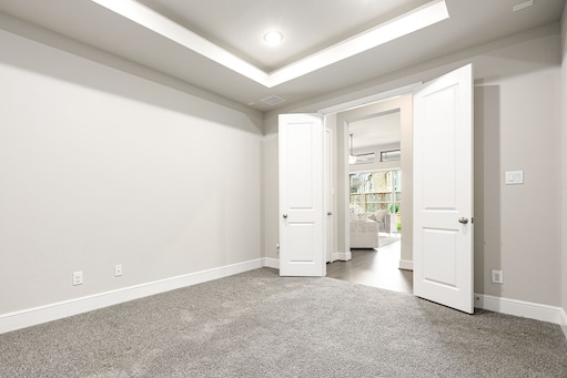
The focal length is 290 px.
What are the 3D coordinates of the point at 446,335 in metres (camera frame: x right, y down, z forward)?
(1.26, 1.15, 2.36)

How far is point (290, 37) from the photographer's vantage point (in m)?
3.38

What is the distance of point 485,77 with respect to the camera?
3.17 meters

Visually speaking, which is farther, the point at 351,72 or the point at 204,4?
the point at 351,72

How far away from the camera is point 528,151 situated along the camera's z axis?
292cm

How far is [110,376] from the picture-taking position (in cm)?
162

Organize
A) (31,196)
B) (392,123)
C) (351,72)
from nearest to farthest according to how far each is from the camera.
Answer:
(31,196)
(351,72)
(392,123)

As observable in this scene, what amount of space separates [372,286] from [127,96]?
368 centimetres

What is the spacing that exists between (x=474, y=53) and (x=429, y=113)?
0.69 meters

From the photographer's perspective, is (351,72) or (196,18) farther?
(351,72)

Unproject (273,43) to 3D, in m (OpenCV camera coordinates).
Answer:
(-0.13, -1.67, 3.50)

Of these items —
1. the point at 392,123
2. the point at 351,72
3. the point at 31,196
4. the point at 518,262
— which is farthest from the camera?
the point at 392,123

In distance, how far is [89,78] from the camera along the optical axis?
113 inches

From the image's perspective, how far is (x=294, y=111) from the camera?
4.81 meters

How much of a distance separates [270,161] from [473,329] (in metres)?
3.42

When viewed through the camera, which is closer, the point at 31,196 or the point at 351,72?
the point at 31,196

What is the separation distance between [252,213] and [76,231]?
2554mm

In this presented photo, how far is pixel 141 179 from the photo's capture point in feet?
10.7

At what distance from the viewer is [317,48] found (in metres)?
3.64

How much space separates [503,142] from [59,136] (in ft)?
13.8

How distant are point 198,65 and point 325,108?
6.23ft

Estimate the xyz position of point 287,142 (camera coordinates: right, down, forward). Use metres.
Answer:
(0.04, -0.67, 4.37)

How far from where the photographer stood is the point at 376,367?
1.85 meters
